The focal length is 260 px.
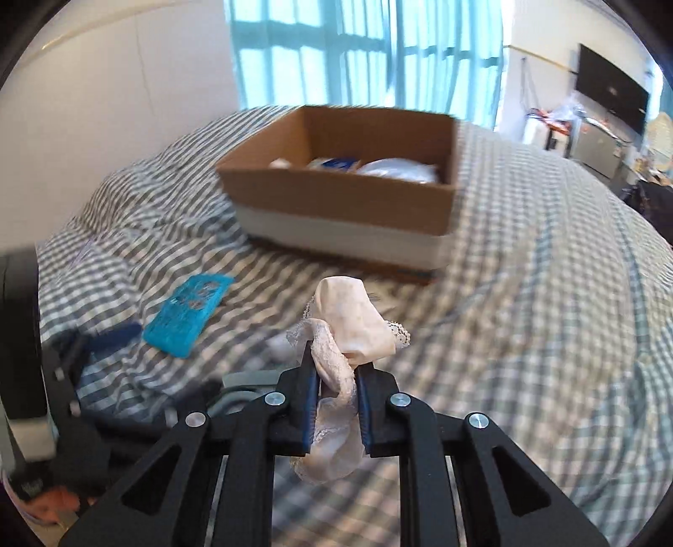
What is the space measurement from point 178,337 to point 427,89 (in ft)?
7.727

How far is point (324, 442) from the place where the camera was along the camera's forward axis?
9.0 centimetres

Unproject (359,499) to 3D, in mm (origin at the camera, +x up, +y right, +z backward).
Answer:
(-120, 13, -106)

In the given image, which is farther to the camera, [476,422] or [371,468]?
[371,468]

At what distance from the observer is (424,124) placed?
0.866ft

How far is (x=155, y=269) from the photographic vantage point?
0.250 meters

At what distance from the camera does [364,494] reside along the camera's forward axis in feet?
0.354

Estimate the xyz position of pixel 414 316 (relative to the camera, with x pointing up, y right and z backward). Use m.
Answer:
(-0.029, 0.069, -0.219)

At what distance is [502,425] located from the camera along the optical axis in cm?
12.3

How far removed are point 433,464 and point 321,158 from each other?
0.388 metres

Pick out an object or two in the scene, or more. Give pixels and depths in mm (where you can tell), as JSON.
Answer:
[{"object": "window", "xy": [362, 51]}, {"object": "open cardboard box", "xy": [345, 198], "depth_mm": 186}, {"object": "white bag", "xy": [400, 168], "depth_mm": 200}, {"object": "blue-and-white packet", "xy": [337, 163], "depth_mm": 339}, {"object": "cream lace garment", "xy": [353, 320]}, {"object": "television", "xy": [610, 93]}]

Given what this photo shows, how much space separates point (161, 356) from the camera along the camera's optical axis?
189 millimetres

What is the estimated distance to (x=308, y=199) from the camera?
0.200 meters

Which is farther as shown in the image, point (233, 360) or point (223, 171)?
point (223, 171)

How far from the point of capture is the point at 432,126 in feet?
0.857

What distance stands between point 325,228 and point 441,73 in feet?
7.322

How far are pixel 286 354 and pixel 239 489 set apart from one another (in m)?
0.149

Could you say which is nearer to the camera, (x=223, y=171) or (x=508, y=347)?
(x=508, y=347)
